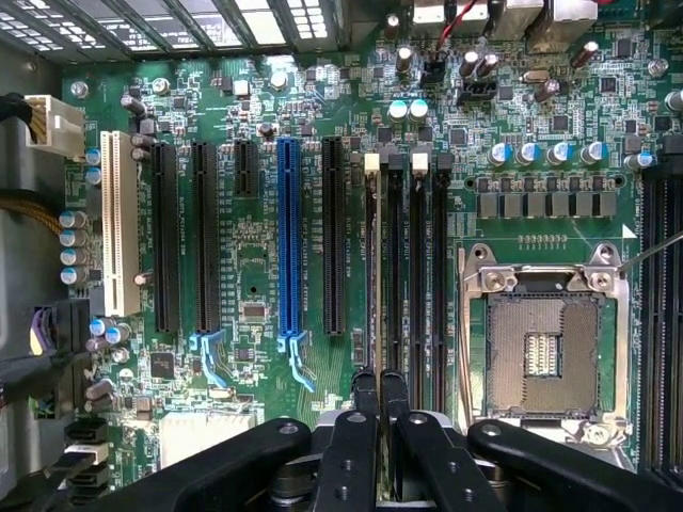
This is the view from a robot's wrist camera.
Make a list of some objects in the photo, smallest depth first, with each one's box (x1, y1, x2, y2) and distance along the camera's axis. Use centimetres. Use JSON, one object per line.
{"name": "white power connector", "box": [25, 95, 85, 160], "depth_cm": 19.0}
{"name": "green computer motherboard", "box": [63, 19, 683, 487], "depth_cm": 19.8}

